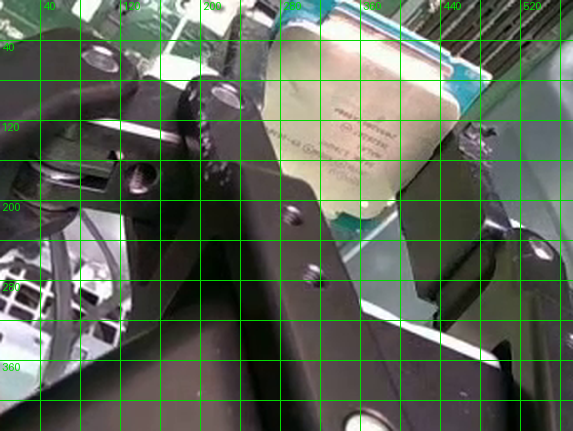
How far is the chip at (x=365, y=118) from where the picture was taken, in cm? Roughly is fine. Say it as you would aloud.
Fourteen centimetres.
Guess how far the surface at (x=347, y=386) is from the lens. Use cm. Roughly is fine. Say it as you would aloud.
Seven centimetres.
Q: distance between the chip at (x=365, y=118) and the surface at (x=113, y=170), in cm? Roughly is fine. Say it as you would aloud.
Six centimetres.
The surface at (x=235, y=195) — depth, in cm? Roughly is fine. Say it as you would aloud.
Nine centimetres.
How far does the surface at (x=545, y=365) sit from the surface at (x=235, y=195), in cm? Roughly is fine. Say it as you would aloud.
Four centimetres.
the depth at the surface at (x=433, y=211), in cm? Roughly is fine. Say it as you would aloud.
Fourteen centimetres.
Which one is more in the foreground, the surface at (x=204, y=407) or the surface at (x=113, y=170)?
The surface at (x=204, y=407).
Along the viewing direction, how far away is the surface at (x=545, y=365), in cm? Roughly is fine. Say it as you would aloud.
Nine centimetres.
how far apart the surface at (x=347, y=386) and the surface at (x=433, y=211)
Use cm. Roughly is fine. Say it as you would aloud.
Eight centimetres.
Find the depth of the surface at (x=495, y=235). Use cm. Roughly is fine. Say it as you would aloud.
Twelve centimetres.
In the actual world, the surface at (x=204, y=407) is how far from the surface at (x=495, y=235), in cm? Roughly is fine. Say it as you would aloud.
Seven centimetres.
